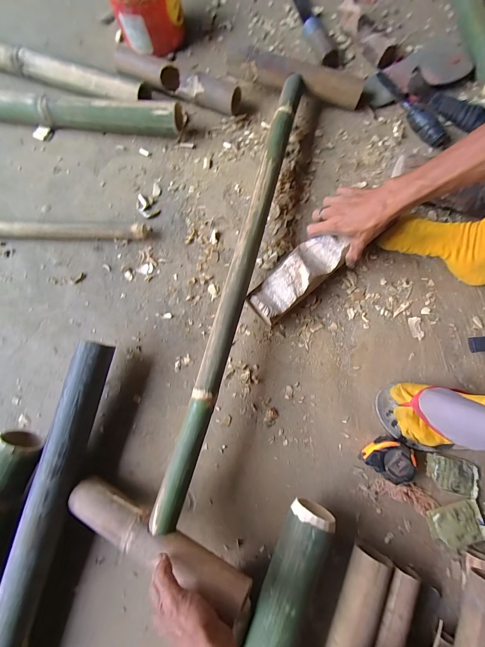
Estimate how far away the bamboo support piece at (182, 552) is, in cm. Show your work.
Edge pixels: (76, 485), (249, 616)
Real size ≈ 28.0 cm
Size in pixels = √((249 - 76)² + (616 - 485)²) = 217 px
Focal length ≈ 290 px
Depth = focal length × real size / size in pixels = 290 × 28.0 / 217 = 37.4 cm
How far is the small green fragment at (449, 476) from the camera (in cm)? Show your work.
Edge pixels: (426, 466), (479, 483)
Real size ≈ 8.9 cm
Size in pixels = √((479 - 426)² + (483 - 466)²) = 56 px
Depth = focal length × real size / size in pixels = 290 × 8.9 / 56 = 46.1 cm
